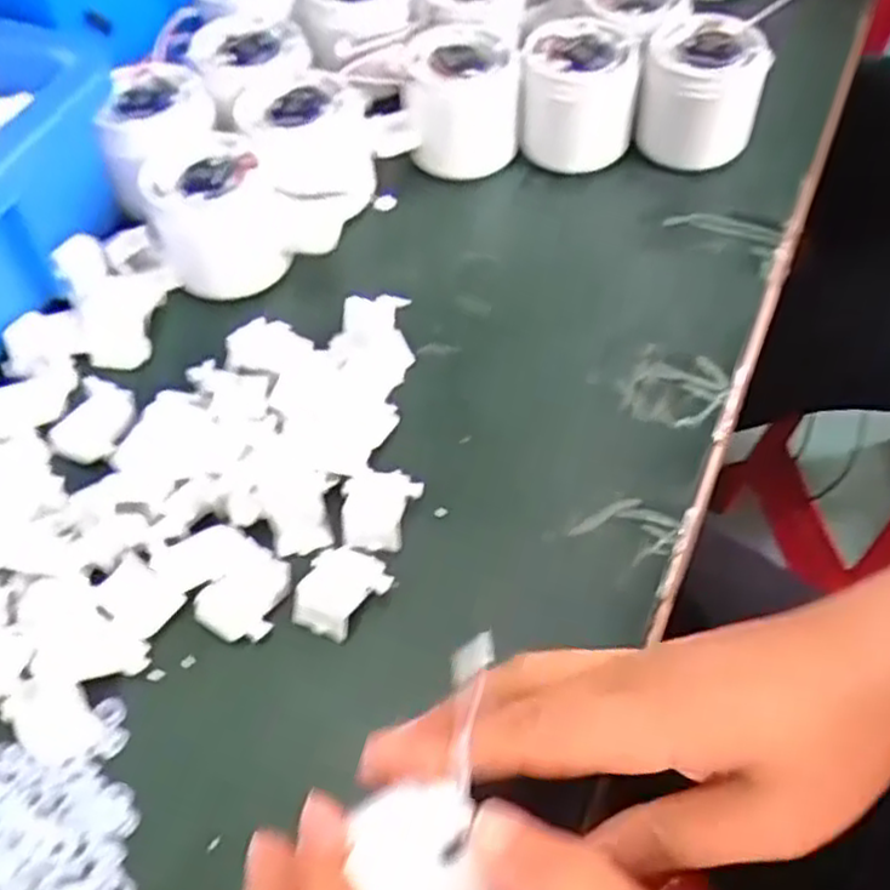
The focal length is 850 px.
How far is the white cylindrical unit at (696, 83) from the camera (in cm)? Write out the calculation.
Endpoints: (704, 12), (704, 171)
Actual span ~ 8.3 cm
Span in the image = 171 - 12 = 159 px
Distance from the camera = focal length * actual span / span in the image = 850 * 8.3 / 159 = 44.4 cm
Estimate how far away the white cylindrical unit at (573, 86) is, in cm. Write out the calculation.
Endpoints: (580, 15), (580, 175)
Actual span ~ 8.3 cm
Span in the image = 175 - 15 = 160 px
Distance from the camera = focal length * actual span / span in the image = 850 * 8.3 / 160 = 44.1 cm
